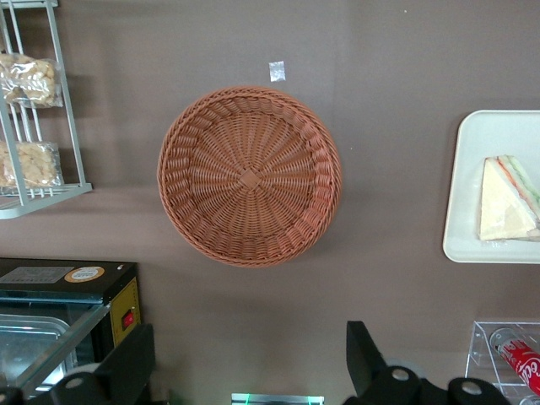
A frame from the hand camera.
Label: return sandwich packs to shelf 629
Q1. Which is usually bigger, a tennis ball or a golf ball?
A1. A tennis ball is bigger than a golf ball.

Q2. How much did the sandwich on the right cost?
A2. Can't tell from the photo.

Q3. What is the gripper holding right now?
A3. The gripper isn't holding anything.

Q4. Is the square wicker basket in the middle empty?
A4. It's empty, but it's round, not square.

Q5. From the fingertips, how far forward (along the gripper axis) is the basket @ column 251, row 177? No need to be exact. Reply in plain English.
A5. 42 centimetres along the approach axis.

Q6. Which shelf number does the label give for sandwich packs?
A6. The label says shelf 629.

